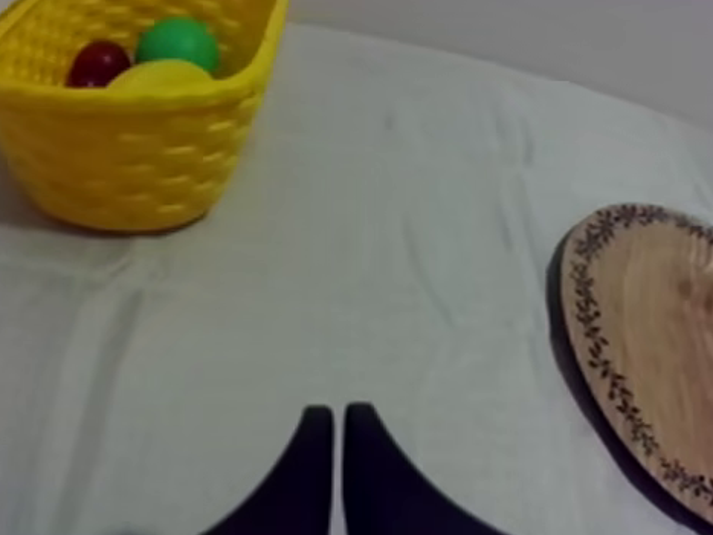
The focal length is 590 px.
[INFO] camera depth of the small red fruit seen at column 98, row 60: 16.3 in
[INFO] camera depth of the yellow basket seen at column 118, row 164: 12.4 in
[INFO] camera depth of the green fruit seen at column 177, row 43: 15.9 in
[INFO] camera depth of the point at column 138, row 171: 12.7 in
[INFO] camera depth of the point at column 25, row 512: 9.3 in
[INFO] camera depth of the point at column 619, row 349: 13.9 in
